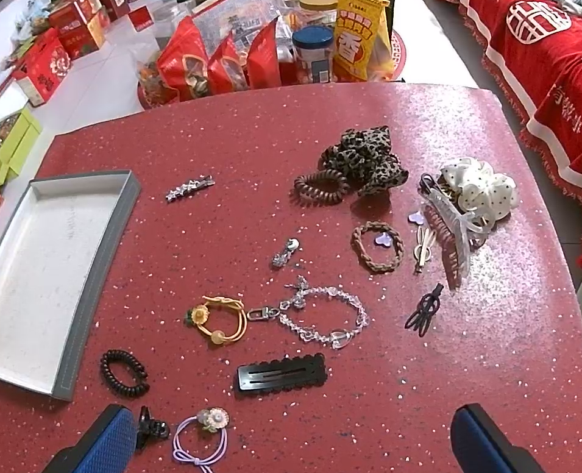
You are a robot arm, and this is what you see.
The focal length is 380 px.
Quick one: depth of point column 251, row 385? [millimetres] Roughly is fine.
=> Somewhere near 313 mm.
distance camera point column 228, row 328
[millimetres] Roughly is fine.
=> 355 mm, roughly.
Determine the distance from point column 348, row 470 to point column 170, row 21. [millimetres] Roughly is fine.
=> roughly 986 mm
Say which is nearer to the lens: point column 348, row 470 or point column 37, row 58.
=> Point column 348, row 470, it seems.
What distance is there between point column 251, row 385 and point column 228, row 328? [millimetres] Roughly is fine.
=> They're about 65 mm apart.
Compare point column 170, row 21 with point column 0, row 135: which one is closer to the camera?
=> That would be point column 170, row 21.
